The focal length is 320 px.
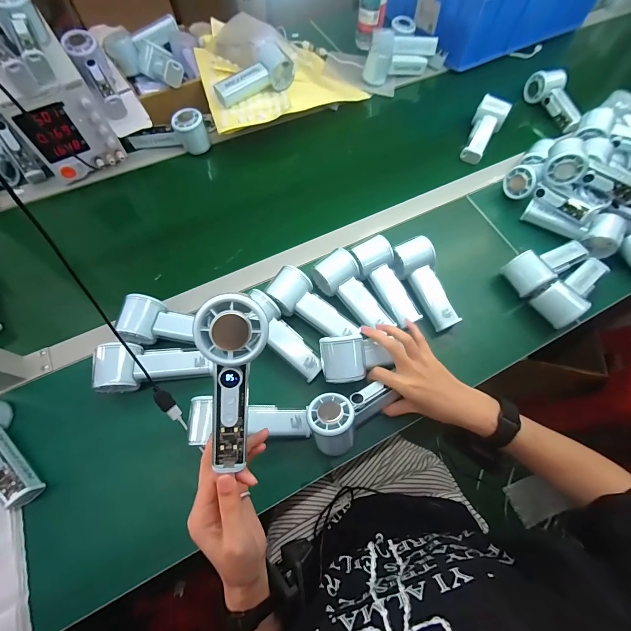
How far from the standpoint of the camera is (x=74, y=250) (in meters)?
0.78

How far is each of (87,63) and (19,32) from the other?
11.6cm

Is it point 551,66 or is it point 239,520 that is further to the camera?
point 551,66

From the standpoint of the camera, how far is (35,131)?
51.1 cm

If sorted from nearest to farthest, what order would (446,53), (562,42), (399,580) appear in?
(399,580), (446,53), (562,42)

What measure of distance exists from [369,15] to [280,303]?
0.80 metres

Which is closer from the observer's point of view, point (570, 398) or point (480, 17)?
point (480, 17)

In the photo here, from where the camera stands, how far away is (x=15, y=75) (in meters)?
0.45

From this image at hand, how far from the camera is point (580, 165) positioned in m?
0.52

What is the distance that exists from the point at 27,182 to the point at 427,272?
0.76 meters

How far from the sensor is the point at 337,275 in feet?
1.57

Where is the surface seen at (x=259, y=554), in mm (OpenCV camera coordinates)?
(-52, 218, 288)

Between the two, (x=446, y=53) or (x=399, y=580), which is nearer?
(x=399, y=580)

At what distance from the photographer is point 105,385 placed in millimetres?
404

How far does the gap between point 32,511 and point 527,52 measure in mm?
1406

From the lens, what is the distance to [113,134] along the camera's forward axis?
579 millimetres

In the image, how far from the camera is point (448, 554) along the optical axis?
31.5cm

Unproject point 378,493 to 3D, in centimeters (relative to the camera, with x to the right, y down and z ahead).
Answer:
(9.8, 27.9, 49.6)

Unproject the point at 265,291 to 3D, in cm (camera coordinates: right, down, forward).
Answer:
(-7.4, -3.6, 46.6)

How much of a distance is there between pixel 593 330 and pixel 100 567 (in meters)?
1.13

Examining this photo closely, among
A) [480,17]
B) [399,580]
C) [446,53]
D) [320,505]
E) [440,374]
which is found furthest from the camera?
[446,53]

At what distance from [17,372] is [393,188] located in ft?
2.66

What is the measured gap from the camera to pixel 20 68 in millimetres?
449
